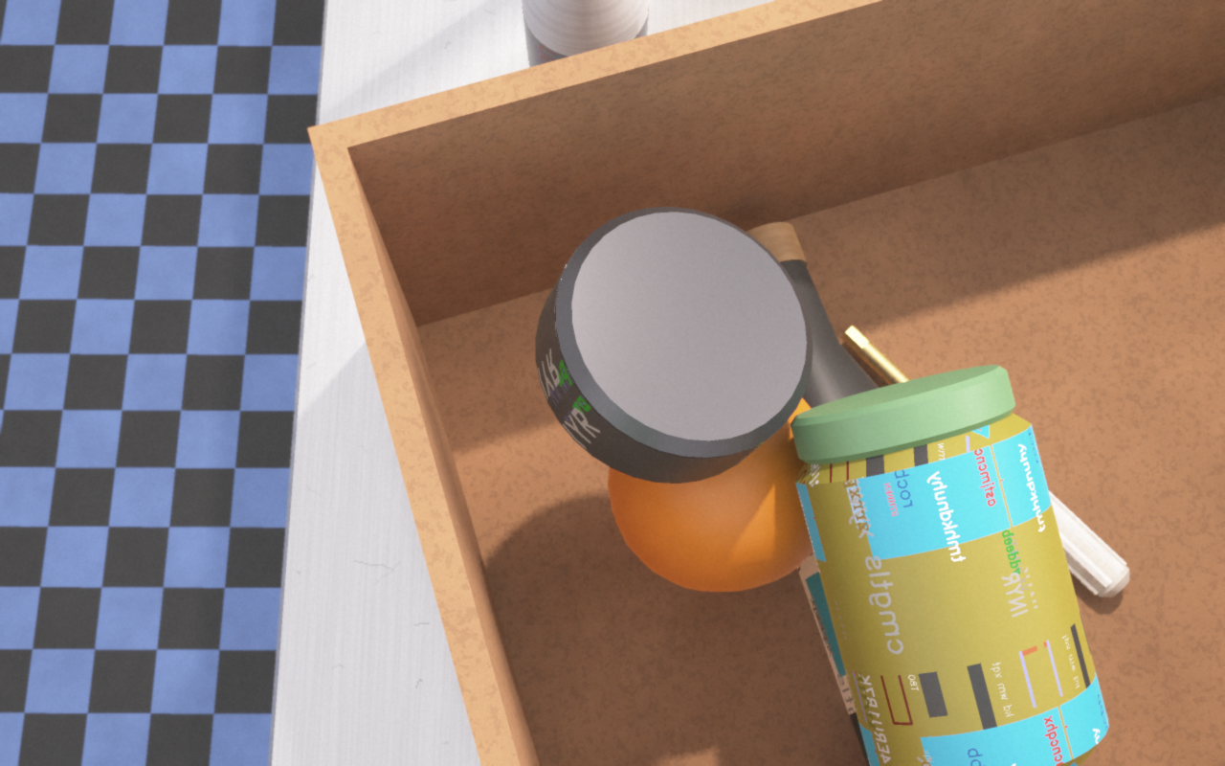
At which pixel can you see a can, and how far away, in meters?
(673, 345), 0.429 meters

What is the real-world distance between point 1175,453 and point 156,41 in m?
1.215

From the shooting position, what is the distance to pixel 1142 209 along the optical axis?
617 millimetres

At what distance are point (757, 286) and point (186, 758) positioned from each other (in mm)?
995

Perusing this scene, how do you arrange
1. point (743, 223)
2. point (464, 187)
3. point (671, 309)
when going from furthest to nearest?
point (743, 223) > point (464, 187) > point (671, 309)

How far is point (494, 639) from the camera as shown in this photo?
457 millimetres

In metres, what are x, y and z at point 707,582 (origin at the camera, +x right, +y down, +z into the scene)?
(0.033, 0.068, 0.479)

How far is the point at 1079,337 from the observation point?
0.599 meters

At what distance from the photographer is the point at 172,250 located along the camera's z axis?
4.631ft

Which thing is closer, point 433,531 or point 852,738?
point 433,531

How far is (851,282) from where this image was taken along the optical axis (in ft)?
1.989

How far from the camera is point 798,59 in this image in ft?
1.567

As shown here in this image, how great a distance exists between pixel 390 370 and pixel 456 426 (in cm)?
17.0

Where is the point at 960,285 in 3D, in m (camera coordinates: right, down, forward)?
(0.150, -0.042, 0.606)

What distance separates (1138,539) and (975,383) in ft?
0.651

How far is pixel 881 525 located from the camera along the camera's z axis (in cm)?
41.6

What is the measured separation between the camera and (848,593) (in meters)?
0.430

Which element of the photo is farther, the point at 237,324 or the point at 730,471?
the point at 237,324
